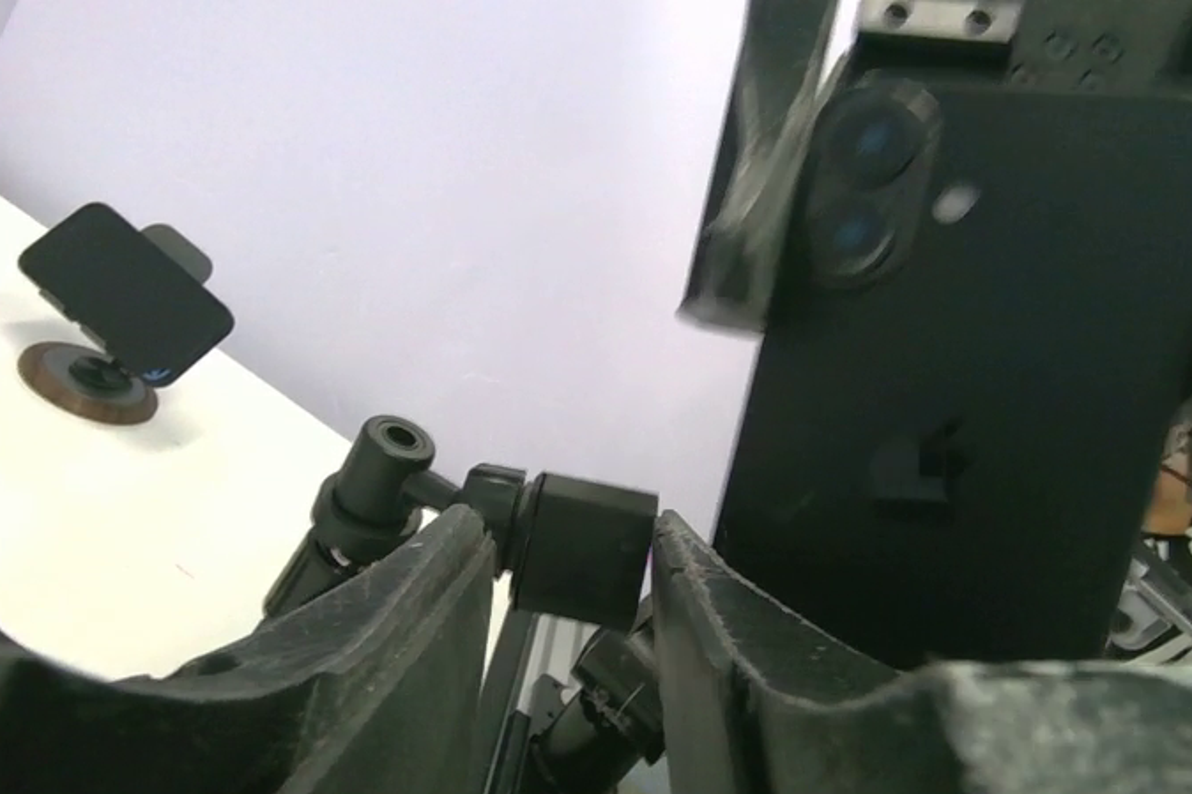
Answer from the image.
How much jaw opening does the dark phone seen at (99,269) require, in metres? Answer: 0.08 m
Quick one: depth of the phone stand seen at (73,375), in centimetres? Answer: 55 cm
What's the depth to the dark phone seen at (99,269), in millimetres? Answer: 532 mm
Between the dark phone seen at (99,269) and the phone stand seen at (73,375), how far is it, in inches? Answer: 3 in
